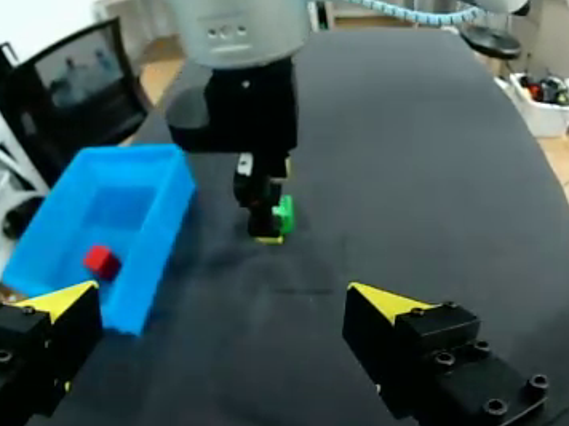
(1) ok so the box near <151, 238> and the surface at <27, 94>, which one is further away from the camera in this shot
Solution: surface at <27, 94>
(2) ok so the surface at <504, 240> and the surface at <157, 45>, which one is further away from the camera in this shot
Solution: surface at <157, 45>
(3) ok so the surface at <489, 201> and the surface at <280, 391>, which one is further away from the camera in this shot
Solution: surface at <489, 201>
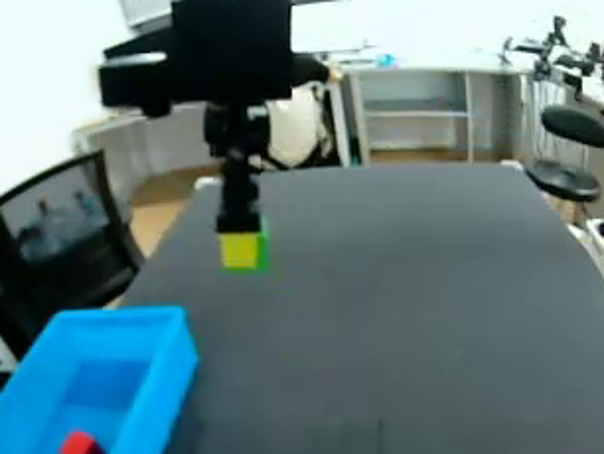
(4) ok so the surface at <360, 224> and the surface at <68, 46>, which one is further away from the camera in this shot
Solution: surface at <68, 46>
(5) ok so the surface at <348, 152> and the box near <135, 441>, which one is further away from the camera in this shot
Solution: surface at <348, 152>
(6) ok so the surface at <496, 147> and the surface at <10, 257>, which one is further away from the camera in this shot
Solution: surface at <496, 147>
